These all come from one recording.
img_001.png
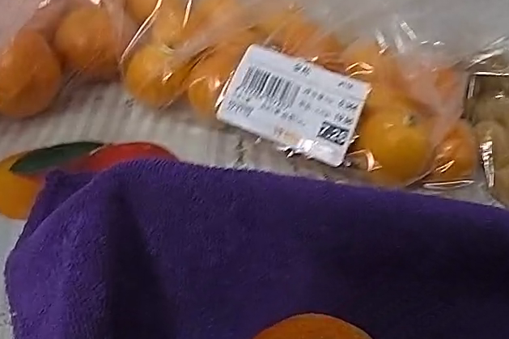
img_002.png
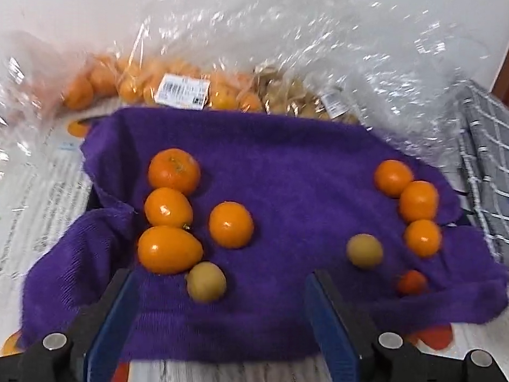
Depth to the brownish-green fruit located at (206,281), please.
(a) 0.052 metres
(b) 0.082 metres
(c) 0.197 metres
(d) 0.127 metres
c
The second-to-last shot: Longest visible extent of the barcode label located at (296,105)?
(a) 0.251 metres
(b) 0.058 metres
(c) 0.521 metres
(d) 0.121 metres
b
